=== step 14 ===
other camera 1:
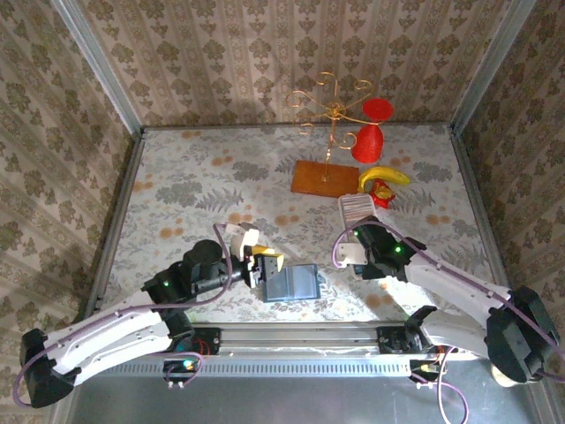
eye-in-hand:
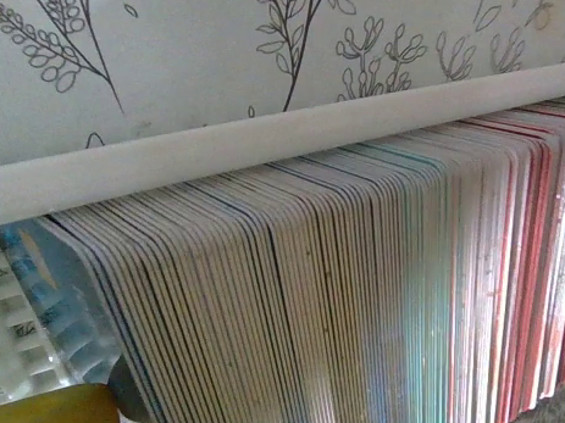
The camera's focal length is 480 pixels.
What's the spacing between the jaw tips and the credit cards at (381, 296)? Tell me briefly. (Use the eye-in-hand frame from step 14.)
Distance from the claw tips to the credit cards at (381, 296) is estimated at 24mm.
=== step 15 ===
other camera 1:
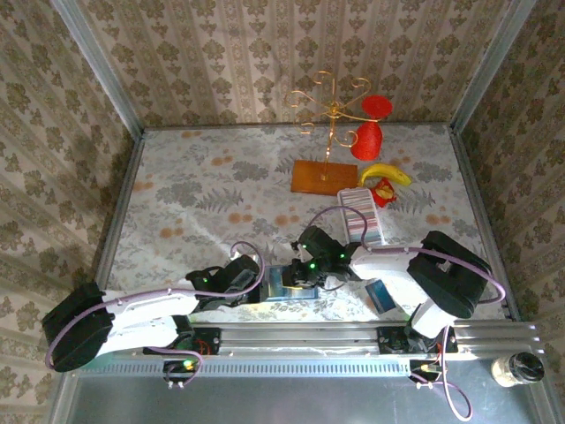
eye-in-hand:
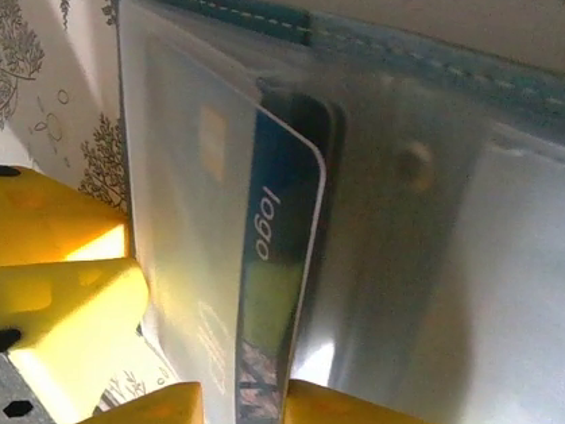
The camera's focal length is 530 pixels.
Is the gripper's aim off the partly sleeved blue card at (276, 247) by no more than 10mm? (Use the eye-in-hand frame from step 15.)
no
